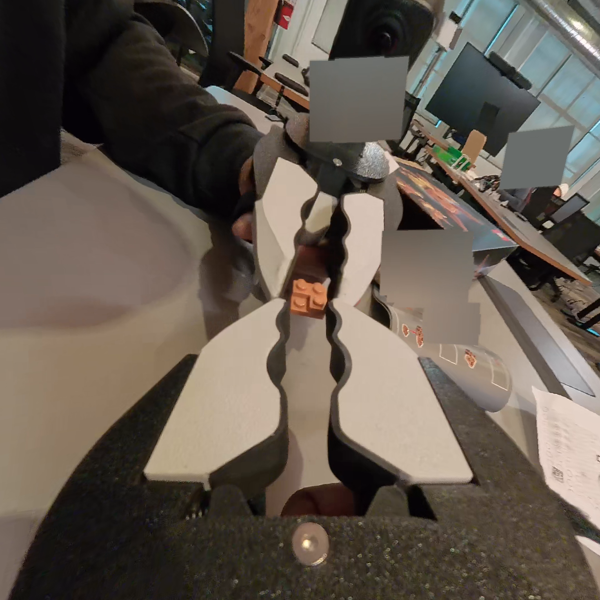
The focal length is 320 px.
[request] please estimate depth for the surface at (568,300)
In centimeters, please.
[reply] 452.8 cm
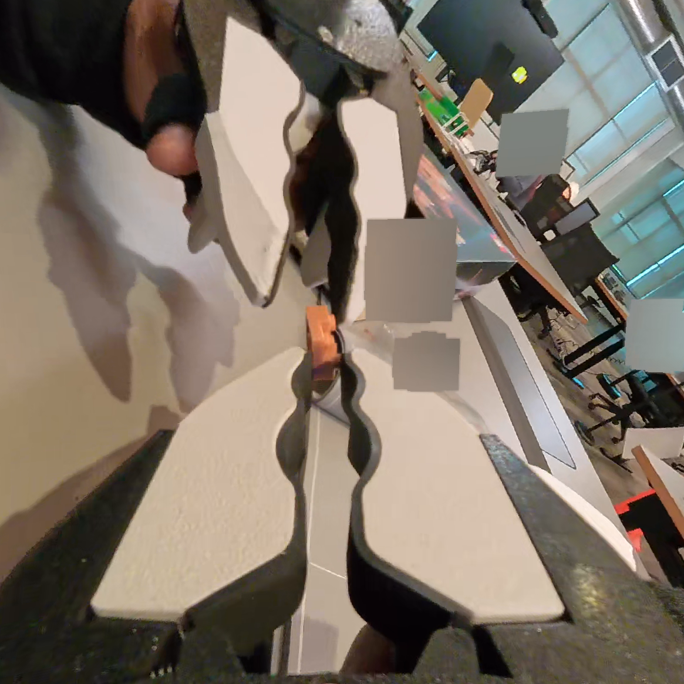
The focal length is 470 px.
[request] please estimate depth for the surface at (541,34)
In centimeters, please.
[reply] 519.8 cm
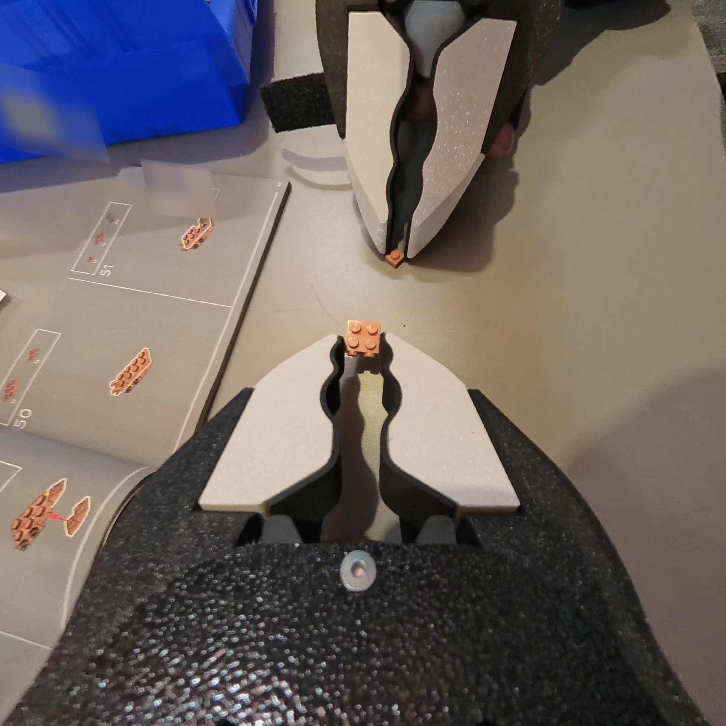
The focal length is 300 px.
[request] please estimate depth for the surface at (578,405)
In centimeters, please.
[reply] 14.0 cm
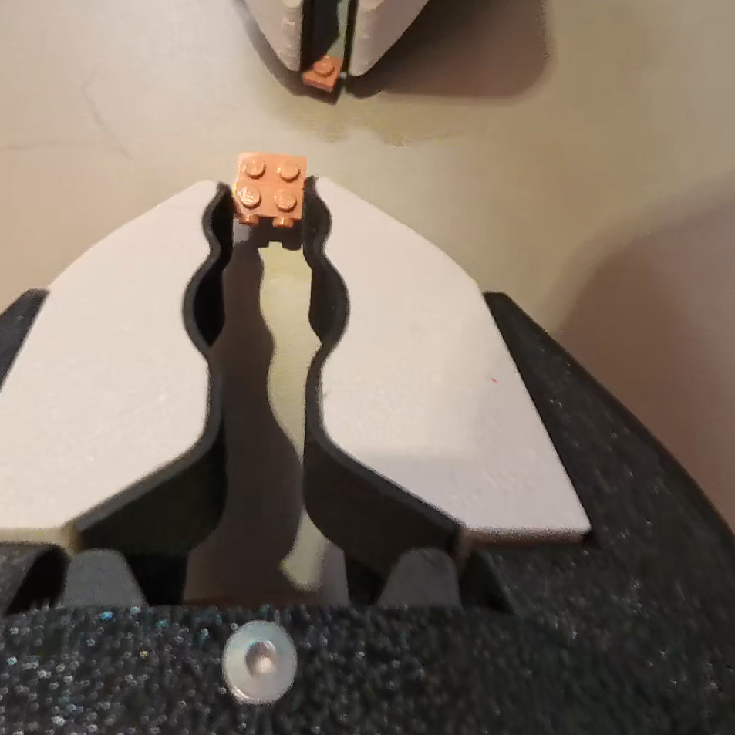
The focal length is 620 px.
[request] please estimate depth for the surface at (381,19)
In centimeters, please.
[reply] 12.9 cm
